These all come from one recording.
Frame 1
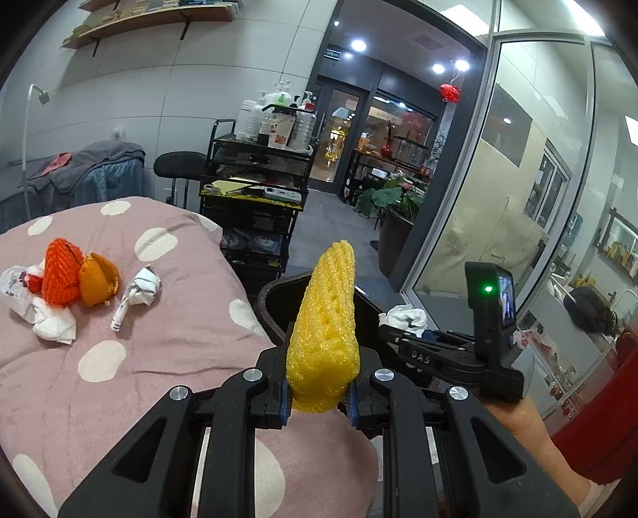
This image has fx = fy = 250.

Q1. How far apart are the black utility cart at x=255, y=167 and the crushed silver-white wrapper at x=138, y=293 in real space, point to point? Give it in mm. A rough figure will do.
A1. 630

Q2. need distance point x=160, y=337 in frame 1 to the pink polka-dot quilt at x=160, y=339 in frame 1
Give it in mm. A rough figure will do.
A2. 3

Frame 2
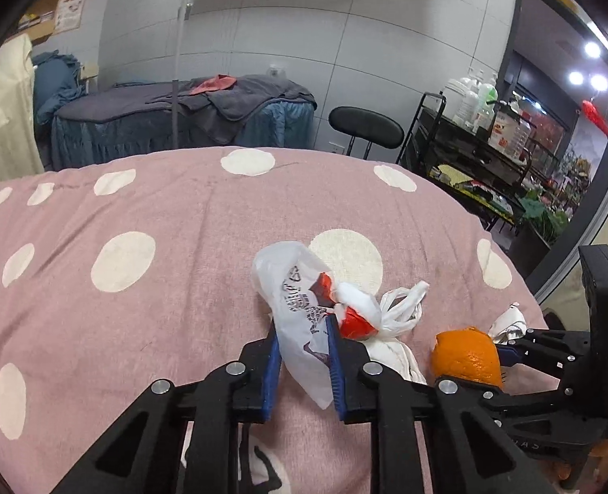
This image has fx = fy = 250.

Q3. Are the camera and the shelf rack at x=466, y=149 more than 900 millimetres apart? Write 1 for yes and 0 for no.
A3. 0

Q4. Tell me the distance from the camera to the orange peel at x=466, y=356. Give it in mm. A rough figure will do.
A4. 144

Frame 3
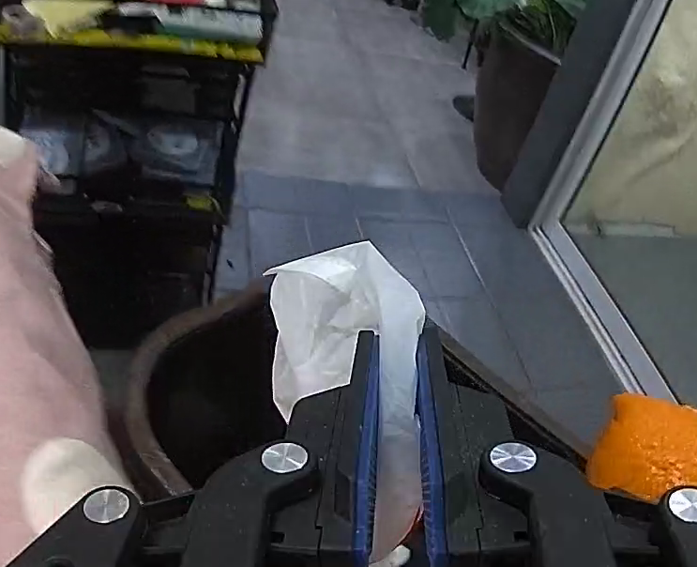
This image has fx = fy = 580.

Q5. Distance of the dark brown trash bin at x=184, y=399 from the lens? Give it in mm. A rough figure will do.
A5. 355

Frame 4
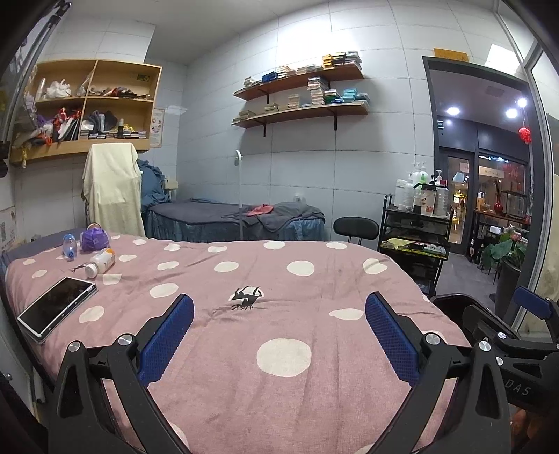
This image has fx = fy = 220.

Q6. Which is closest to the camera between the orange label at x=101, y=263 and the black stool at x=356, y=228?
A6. orange label

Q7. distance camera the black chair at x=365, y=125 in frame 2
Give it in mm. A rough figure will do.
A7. 913

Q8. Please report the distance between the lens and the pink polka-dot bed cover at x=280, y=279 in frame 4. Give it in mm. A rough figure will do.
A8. 477

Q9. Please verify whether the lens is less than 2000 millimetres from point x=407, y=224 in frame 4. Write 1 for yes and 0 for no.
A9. 1

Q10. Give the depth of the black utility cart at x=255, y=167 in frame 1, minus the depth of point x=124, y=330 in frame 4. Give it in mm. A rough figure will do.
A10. 479

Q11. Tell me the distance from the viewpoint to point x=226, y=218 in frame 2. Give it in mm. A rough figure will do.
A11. 224

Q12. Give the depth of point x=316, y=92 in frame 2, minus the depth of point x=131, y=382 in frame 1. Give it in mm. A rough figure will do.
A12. 924

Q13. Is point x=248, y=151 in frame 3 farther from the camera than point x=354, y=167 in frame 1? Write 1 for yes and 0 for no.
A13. 0

